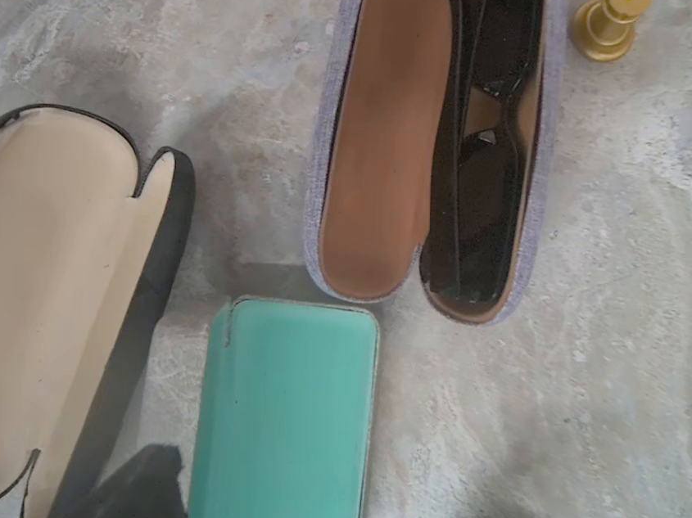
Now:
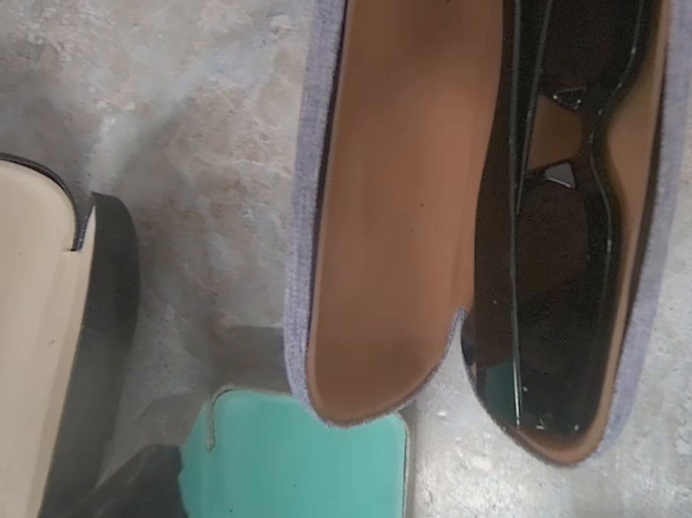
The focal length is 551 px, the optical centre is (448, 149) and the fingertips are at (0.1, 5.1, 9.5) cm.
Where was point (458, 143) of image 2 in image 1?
[421, 120]
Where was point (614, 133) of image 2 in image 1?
[519, 111]
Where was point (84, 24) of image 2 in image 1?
[160, 41]
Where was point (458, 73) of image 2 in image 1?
[422, 74]
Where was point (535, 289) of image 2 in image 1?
[472, 230]
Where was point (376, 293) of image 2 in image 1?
[363, 223]
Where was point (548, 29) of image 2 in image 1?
[476, 50]
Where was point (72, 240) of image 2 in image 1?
[134, 188]
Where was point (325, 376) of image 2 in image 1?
[329, 266]
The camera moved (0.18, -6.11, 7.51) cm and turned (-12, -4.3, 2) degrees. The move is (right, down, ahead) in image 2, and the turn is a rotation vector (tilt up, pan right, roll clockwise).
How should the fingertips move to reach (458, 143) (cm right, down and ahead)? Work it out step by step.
Same point in image 1: (421, 120)
Lens distortion: small
With the camera's turn undone = (421, 120) rotated by (12, 4.3, -2) degrees = (459, 2)
Disparity in y = 2 - 143 = -141 px
Pixels from centre = 2 - 149 = -147 px
Depth = (focal length · move down - pixels from centre · move ahead) / disparity = (551 · (-6.11) - (-147) · 7.51) / (-141) = (-3366.61 - (-1103.97)) / (-141) = -2262.64 / (-141) = 16.0 cm
Right of the camera = (x - centre x) · depth / focal length = (458 - 448) · 16.0 / 551 = 0.3 cm
Down from the camera = (y - centre y) · depth / focal length = (143 - 149) · 16.0 / 551 = -0.2 cm
From the fingertips = (right, down, depth) - fingertips = (0.3, -0.2, 16.0) - (0.1, 5.1, 9.5) = (0.2, -5.3, 6.5) cm
Between the fingers? no
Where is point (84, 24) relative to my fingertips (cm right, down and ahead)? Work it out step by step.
Same point in image 1: (160, 41)
Lens distortion: small
With the camera's turn undone = (160, 41) rotated by (12, 4.3, -2) degrees = (189, -69)
Disparity in x = 189 - 84 = 105 px
Pixels from centre = 189 - 448 = -259 px
Depth = (focal length · move right - pixels from centre · move ahead) / disparity = (551 · 0.18 - (-259) · 7.51) / 105 = (99.18 - (-1945.09)) / 105 = 2044.27 / 105 = 19.5 cm
Right of the camera ≈ -12.9 cm
Down from the camera ≈ -4.2 cm
From the fingertips = (right, down, depth) - fingertips = (-12.9, -4.2, 19.5) - (0.1, 5.1, 9.5) = (-13.0, -9.3, 10.0) cm
Between the fingers? no
